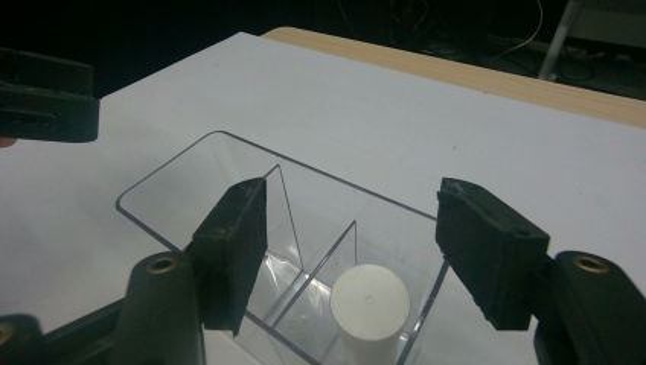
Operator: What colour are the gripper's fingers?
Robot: Black or very dark
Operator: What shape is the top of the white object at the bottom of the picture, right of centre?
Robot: Its top is round, like a flat disc.
Operator: Less than 6.2 centimetres between the lens and the white cylinder at (x=370, y=303)? (Y/N)
Robot: N
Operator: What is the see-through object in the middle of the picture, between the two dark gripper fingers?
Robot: It is a clear plastic box with dividers inside.
